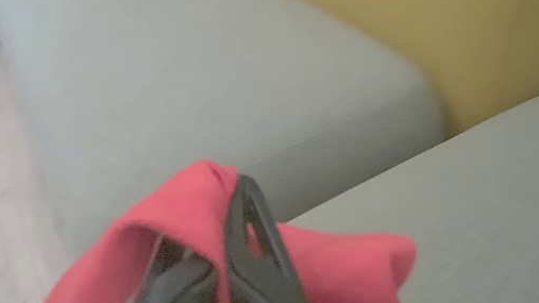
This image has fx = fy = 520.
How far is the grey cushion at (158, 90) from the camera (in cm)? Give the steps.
Actual span: about 56.9 cm
Opposite edges: (32, 128), (356, 32)
Span in pixels = sqrt((356 - 32)^2 + (128 - 32)^2) = 338 px
Distance = focal length * actual span / span in pixels = 520 * 56.9 / 338 = 87.5 cm
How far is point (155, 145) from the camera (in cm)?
70.3
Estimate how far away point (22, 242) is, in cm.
110.5
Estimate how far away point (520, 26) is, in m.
0.699
